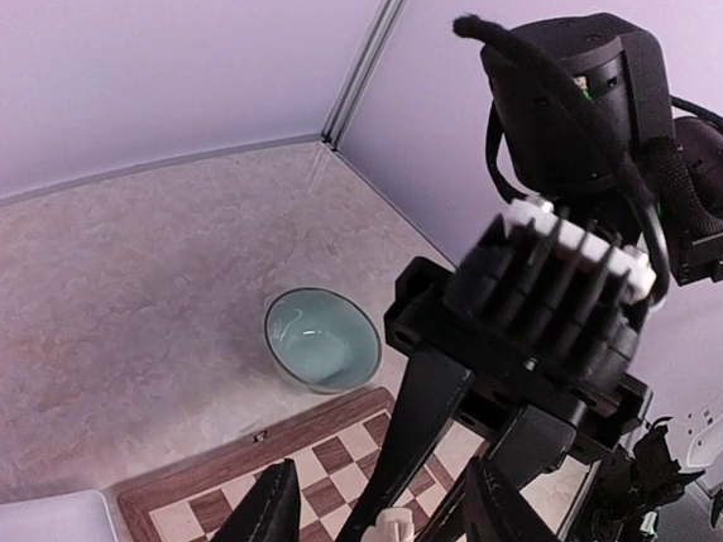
Query: What's the z-distance of the spot at (x=338, y=205) from the camera? Tell me briefly.
Result: About 699 mm from the camera.
Query: What depth would a depth sensor at the camera report for the spot at (x=601, y=483)? Tell me briefly.
Result: That's 482 mm.
Query: please estimate depth for the spot at (x=619, y=68)
Tell me briefly.
Result: It's roughly 130 mm from the lens.
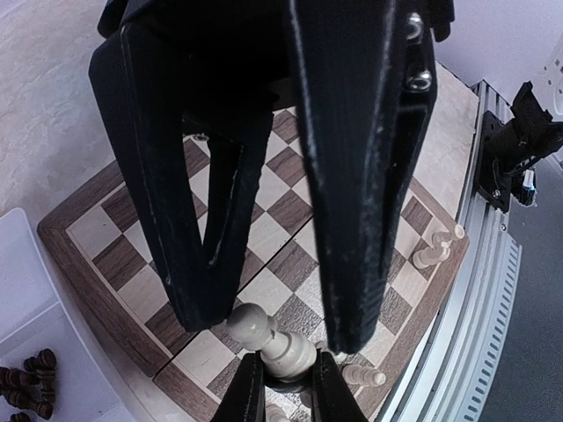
Query: What's the z-distance of the spot at (x=509, y=25) from the camera? Tell me briefly.
Result: About 389 mm from the camera.
Query: What depth would a depth sensor at the camera report for the spot at (x=247, y=152)? Tell me briefly.
Result: That's 97 mm.
Query: please estimate depth for the spot at (x=187, y=105)
Tell me briefly.
Result: It's roughly 75 mm from the lens.
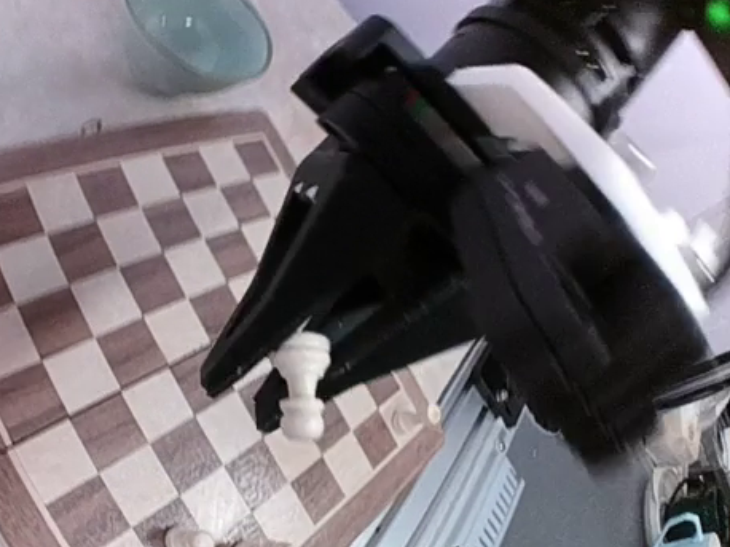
Query: What's the z-distance of the spot at (x=105, y=324) from the camera? Tell me briefly.
Result: About 259 mm from the camera.
Query: What depth would a depth sensor at the camera report for the spot at (x=43, y=477)? Tell me briefly.
Result: That's 205 mm.
Query: please estimate depth for the spot at (x=15, y=279)
Tell me briefly.
Result: It's roughly 232 mm from the lens.
